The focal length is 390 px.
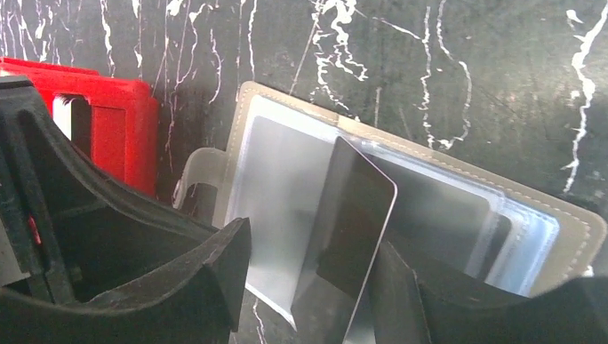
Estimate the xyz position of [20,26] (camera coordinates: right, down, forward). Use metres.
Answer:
(-0.262, -0.135, 0.359)

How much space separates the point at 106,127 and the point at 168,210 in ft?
0.24

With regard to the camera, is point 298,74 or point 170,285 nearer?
point 170,285

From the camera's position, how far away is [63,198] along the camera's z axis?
120 mm

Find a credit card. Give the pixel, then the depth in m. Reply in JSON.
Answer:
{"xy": [351, 227], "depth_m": 0.142}

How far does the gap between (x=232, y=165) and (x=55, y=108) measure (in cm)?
9.9

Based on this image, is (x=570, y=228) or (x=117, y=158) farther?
(x=117, y=158)

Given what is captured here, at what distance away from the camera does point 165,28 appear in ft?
0.77

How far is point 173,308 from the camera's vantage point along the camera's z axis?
0.233ft

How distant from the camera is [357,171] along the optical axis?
0.461ft

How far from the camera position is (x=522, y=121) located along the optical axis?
12.7 cm

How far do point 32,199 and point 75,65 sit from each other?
9.36 inches

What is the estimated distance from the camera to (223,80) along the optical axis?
20.9 cm

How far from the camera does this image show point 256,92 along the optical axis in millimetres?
188

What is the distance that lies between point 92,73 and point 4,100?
0.14 meters

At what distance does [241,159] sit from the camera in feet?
0.65

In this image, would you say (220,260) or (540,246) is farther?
(540,246)

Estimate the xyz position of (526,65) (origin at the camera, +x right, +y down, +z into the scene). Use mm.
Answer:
(74, -35, 125)
